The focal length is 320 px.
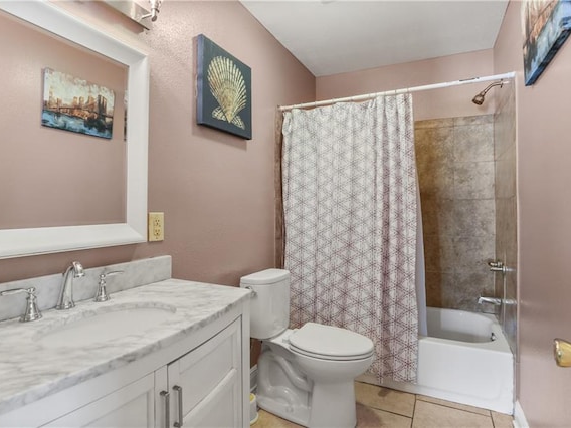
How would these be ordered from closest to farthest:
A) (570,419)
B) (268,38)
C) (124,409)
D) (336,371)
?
(124,409)
(570,419)
(336,371)
(268,38)

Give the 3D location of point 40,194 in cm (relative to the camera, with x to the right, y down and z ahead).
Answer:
(-77, -6, 105)

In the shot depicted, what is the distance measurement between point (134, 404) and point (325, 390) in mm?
1174

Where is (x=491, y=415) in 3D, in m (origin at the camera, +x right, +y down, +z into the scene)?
(1.15, 1.13, 1.74)

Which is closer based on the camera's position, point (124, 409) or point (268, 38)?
point (124, 409)

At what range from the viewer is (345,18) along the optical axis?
2.06m

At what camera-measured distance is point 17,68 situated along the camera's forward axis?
39.2 inches

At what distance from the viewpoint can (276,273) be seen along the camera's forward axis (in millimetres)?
1912

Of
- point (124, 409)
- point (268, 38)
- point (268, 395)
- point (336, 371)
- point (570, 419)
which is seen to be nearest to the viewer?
point (124, 409)

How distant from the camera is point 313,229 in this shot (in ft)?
7.30

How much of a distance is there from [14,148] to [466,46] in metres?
2.82

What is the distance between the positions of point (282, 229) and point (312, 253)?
31 centimetres

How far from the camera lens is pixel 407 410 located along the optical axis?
1.81 m

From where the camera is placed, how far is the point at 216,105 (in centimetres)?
171

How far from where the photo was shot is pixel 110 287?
1.20 metres

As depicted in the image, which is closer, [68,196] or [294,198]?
[68,196]

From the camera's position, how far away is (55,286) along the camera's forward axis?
3.43 feet

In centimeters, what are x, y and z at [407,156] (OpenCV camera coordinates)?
(76, -36, 195)

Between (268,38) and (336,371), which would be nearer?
(336,371)

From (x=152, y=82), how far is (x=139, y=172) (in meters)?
0.41

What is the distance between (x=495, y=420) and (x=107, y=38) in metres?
2.57

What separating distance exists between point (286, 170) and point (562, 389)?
1834mm

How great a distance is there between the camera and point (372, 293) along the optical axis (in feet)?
6.62
